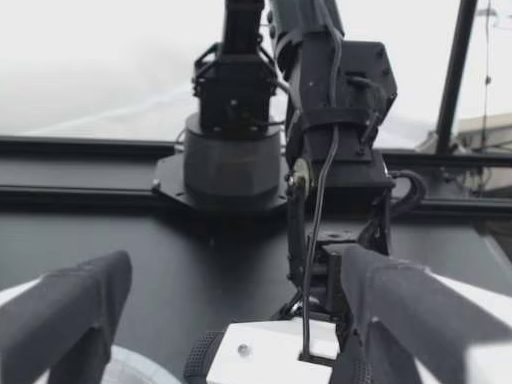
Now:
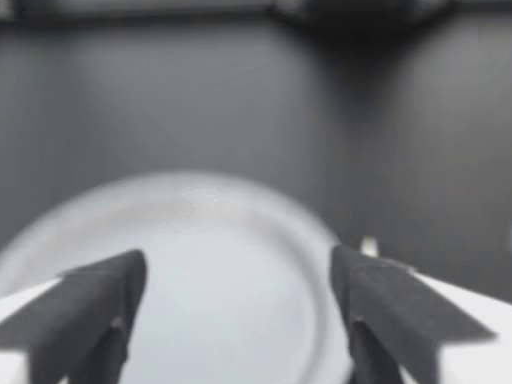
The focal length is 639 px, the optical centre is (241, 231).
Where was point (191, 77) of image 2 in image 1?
[82, 252]
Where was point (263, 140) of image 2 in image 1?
[141, 304]
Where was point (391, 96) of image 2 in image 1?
[252, 274]
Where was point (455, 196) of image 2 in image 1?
hidden
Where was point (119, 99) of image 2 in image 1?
[14, 267]
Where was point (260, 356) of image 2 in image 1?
out of view
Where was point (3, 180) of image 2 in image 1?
out of view
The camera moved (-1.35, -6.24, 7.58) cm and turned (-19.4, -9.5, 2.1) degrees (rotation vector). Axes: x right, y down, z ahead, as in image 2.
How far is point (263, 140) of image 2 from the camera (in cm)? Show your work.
Match in image 1: (141, 304)
Lens distortion: small
Without the rotation = (141, 304) rotated by (19.4, 9.5, -2.1) degrees = (247, 87)
Parallax in y = 87 - 140 = -53 px
Pixels from centre = 87 - 231 = -144 px
Depth = (focal length * move down - pixels from centre * move ahead) / parallax = (639 * (-6.24) - (-144) * 7.58) / (-53) = (-3987.36 - (-1091.52)) / (-53) = -2895.84 / (-53) = 54.6 cm
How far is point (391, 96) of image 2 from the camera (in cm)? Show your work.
Match in image 1: (252, 274)
Lens distortion: small
Without the rotation = (252, 274) rotated by (19.4, 9.5, -2.1) degrees = (360, 49)
Parallax in y = 49 - 96 = -47 px
Pixels from centre = 49 - 231 = -182 px
Depth = (focal length * move down - pixels from centre * move ahead) / parallax = (639 * (-6.24) - (-182) * 7.58) / (-47) = (-3987.36 - (-1379.56)) / (-47) = -2607.8 / (-47) = 55.5 cm
